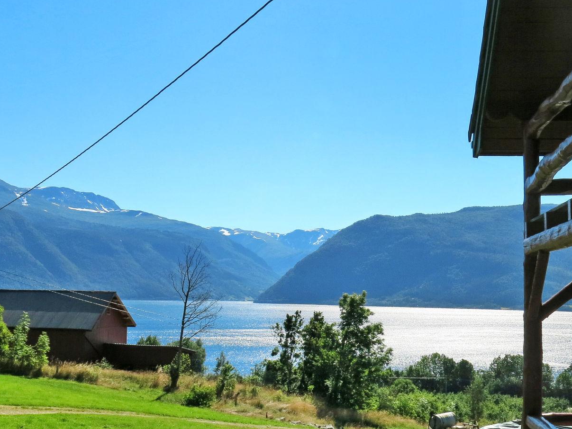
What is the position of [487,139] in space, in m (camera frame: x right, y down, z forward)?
(2.89, -1.07, 9.55)

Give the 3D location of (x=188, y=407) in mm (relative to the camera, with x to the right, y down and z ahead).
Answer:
(-4061, 8104, 27309)

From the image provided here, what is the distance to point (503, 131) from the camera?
9.36 m

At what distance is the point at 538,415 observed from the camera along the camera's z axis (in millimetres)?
8114

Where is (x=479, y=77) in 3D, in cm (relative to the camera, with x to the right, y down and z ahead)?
(249, -175, 857)

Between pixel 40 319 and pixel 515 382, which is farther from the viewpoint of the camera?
pixel 515 382

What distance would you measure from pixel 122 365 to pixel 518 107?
136ft

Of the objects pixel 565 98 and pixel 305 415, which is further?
pixel 305 415

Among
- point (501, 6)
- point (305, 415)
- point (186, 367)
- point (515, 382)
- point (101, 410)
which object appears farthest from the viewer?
point (515, 382)

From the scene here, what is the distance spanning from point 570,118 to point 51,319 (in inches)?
1683

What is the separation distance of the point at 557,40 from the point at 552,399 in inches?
1975

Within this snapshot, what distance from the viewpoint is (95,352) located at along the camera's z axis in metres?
45.4

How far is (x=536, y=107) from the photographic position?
338 inches

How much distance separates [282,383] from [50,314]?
17332 millimetres

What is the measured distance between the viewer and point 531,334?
8.00 metres

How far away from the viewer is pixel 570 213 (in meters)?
6.51

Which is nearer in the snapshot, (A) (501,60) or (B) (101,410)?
(A) (501,60)

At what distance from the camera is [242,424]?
24.3m

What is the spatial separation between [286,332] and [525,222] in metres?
45.1

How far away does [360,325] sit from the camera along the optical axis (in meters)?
45.9

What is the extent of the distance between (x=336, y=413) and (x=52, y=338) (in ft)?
69.7

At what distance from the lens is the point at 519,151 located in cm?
1008

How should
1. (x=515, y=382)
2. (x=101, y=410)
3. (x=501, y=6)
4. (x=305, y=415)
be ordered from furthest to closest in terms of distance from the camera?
(x=515, y=382), (x=305, y=415), (x=101, y=410), (x=501, y=6)
